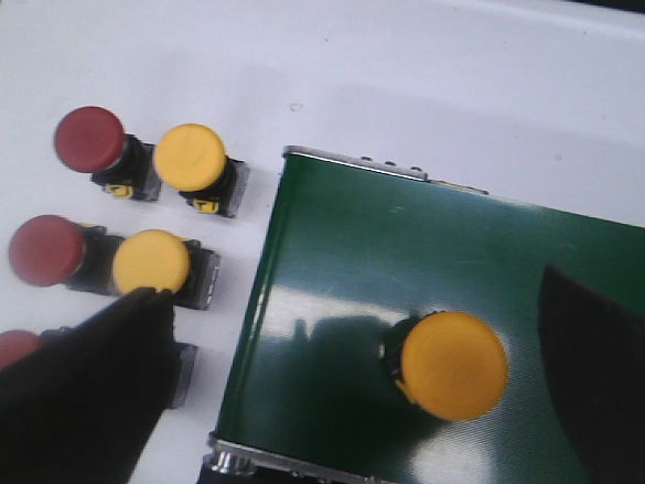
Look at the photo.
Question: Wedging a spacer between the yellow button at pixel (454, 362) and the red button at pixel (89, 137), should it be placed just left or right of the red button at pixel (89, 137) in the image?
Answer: Right.

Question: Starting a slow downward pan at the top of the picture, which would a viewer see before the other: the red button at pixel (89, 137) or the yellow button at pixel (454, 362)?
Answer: The red button.

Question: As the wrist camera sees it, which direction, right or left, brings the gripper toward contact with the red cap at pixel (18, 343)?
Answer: Left.

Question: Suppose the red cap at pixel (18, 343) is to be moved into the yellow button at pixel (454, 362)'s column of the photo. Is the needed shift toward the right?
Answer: Yes.

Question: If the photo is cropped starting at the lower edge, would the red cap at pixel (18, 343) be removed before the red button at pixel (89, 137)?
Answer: Yes.

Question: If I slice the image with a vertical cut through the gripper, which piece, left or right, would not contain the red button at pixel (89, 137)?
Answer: Right.

